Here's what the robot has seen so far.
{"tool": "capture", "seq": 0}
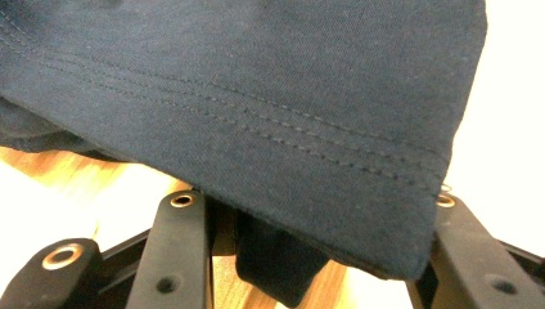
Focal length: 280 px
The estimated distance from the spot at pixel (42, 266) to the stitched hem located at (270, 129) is 2.4 inches.
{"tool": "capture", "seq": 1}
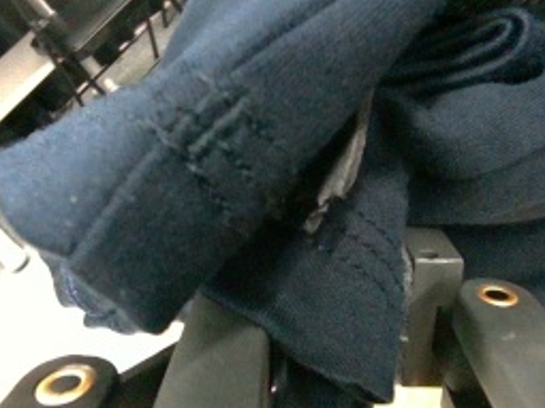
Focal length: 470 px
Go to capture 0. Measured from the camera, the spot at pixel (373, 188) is 2.5 inches away.
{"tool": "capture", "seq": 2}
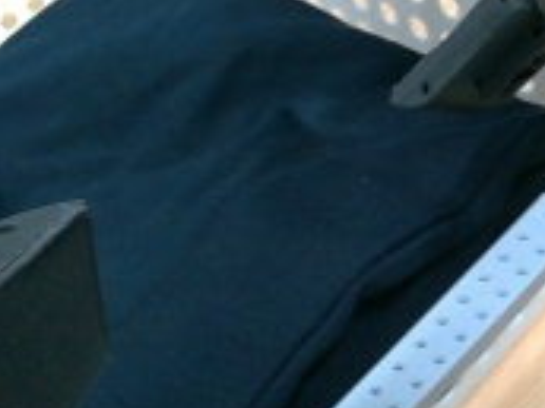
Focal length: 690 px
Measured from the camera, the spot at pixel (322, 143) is 8.3 inches away.
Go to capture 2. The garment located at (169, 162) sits 8.8 inches from the camera.
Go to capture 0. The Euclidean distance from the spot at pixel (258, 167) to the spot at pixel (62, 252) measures 2.0 inches.
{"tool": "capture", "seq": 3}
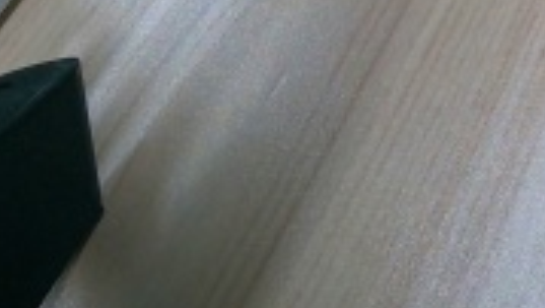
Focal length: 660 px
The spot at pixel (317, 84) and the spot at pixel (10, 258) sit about 2.0 inches from each other.
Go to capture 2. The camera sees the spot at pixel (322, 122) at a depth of 8.7 inches.
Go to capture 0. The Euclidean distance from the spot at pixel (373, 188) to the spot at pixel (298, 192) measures 0.7 inches.
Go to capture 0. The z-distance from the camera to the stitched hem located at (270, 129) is 2.9 inches.
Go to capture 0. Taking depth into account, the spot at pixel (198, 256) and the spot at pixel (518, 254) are 3.1 inches apart.
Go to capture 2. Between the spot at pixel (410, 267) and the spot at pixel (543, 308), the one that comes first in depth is the spot at pixel (410, 267).
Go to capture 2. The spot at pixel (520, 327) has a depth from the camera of 7.6 inches.
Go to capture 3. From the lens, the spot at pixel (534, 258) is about 3.6 inches away.
